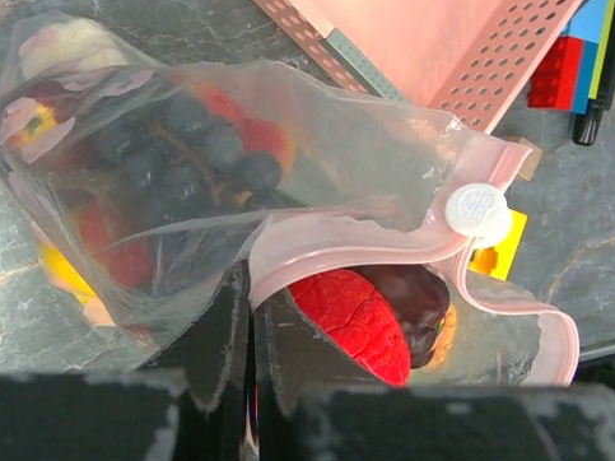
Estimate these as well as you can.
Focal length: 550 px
Between the point at (536, 229) and the pale pink zipper strip at pixel (355, 241), the one more in the foreground is the pale pink zipper strip at pixel (355, 241).
The segment joining the white round slider at pixel (476, 208) and the pale pink zipper strip at pixel (355, 241) has a length of 3.3 cm.
The camera sees the white round slider at pixel (476, 208) at a depth of 14.7 cm.
Of the point at (488, 85) and the point at (177, 366), the one farther from the camera is the point at (488, 85).
Looking at the point at (573, 280) and the point at (231, 353), what sits nearer the lens is the point at (231, 353).
The extra depth of the point at (591, 358) over the point at (296, 354) is 55.4 cm.
The 3D distance between the point at (536, 229) and the point at (591, 358) comes to 18.1 cm.
